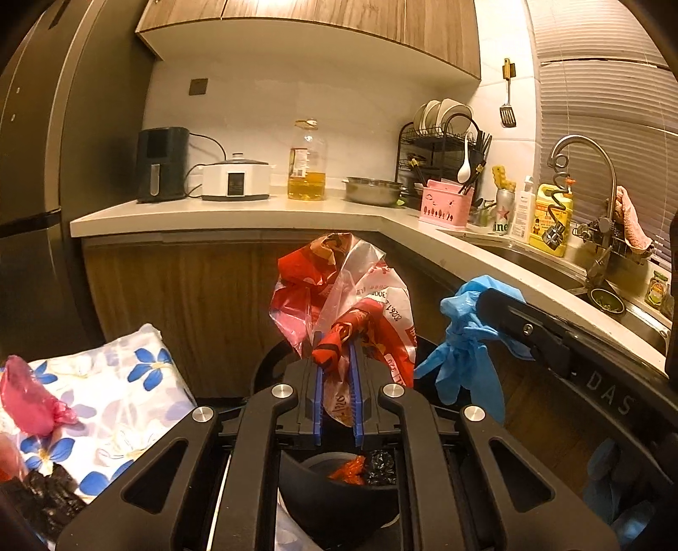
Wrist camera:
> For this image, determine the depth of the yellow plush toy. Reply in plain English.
I can't see the yellow plush toy here.
> For this photo, is the surface at [219, 221] or the surface at [441, 253] closer to the camera? Reply in plain English.
Looks like the surface at [441, 253].
> Between the surface at [408, 100] and the surface at [532, 257], what's the distance? Reply in plain English.
About 1052 mm.
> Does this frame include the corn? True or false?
False.
> Find out if the countertop @ [263, 212] is farther than 300 mm from the camera
True or false?
True.
